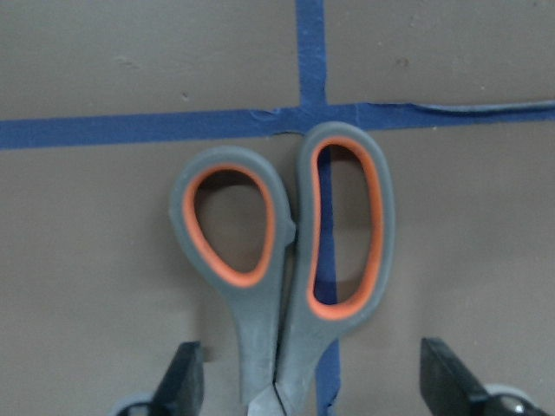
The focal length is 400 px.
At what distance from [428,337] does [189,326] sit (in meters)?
0.093

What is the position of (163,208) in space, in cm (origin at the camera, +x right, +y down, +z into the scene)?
(-4.2, 0.0, 14.6)

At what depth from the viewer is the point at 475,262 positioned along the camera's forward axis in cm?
15.5

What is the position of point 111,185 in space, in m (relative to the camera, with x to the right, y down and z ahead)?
(-0.060, -0.008, 0.143)

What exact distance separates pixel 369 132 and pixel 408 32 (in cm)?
3.8

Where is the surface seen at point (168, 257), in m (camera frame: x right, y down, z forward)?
(-0.040, 0.018, 0.148)

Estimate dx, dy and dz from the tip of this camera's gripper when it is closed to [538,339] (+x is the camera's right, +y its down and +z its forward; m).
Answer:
(0.092, -0.006, 0.000)

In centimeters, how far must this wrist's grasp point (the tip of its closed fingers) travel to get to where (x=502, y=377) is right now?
7.9

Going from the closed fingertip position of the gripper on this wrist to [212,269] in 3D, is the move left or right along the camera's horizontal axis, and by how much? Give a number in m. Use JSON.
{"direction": "left", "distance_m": 0.036}

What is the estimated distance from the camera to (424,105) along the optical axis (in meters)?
0.147

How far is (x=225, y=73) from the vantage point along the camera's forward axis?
14.2cm

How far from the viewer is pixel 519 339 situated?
160mm

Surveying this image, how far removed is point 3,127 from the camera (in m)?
0.139

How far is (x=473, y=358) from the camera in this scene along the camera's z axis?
0.160 m

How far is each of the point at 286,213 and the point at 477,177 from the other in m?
0.074

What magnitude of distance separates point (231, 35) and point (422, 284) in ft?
0.379

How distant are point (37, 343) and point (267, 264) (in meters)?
0.090

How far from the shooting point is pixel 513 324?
0.522ft

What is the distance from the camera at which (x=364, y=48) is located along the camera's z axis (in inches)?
5.67

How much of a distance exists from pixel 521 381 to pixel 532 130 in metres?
0.100

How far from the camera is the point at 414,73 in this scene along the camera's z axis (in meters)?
0.146
